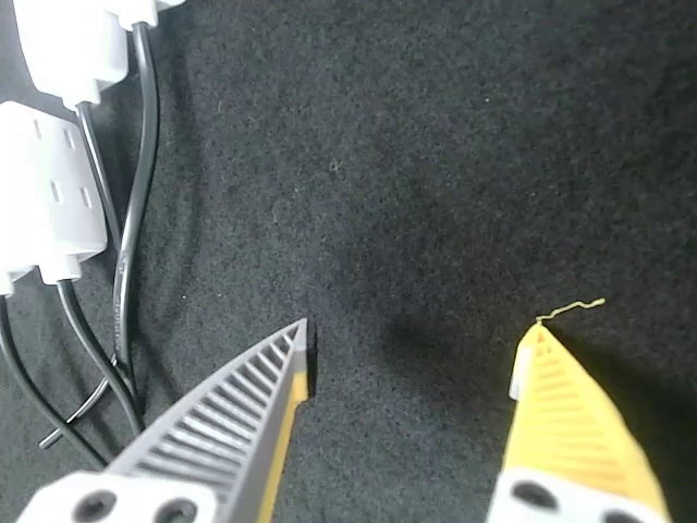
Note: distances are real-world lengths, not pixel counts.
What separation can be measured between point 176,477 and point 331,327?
0.072m

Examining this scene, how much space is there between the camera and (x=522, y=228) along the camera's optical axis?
4.98 inches

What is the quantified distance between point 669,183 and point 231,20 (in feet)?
0.444

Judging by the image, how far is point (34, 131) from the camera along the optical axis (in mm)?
166

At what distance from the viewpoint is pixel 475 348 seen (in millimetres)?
131

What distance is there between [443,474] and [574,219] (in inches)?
2.97

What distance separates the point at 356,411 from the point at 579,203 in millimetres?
83

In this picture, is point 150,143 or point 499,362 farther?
point 150,143

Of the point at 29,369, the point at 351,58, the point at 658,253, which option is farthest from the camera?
the point at 29,369

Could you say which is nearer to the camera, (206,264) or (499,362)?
(499,362)

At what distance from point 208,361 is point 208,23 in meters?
0.112

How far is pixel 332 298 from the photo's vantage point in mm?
147

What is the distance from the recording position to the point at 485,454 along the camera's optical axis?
130mm

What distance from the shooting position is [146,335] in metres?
0.175

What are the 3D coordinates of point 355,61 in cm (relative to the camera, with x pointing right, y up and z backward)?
(0.3, 5.9, -14.4)

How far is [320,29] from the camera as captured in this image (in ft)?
0.487

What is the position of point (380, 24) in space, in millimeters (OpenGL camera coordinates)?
(10, 68, -141)

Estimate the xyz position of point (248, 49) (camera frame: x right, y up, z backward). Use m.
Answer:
(-0.031, 0.068, -0.158)

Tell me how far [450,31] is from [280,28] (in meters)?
0.053

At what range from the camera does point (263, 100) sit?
15.6cm

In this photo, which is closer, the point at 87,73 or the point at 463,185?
the point at 463,185

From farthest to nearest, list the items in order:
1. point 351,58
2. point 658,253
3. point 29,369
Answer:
point 29,369, point 351,58, point 658,253

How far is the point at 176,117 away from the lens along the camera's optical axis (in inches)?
6.66
